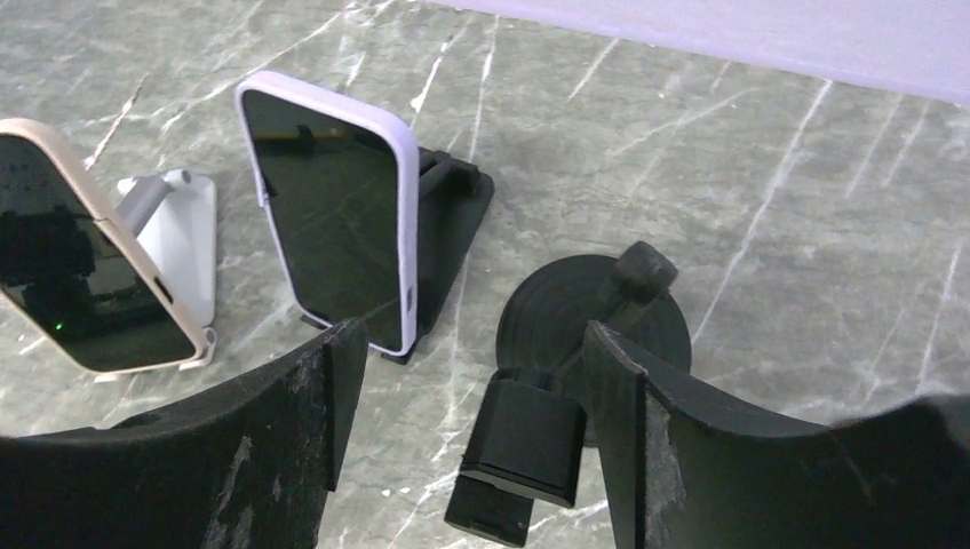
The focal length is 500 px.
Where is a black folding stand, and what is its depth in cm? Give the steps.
Location: (452, 217)
Endpoints: (427, 334), (459, 160)
Size in the image = √((459 - 427)² + (334 - 160)²) = 177 px
Actual size ≈ 11.0 cm
Distance = focal length × actual size / size in the image = 500 × 11.0 / 177 = 31.1 cm
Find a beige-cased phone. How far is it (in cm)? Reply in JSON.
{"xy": [80, 275], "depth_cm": 24.9}
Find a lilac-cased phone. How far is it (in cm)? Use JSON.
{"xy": [332, 217], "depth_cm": 21.6}
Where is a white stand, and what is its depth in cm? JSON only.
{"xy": [171, 246], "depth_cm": 32.3}
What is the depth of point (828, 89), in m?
0.340
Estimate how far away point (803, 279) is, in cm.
30.1
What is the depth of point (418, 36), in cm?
37.9
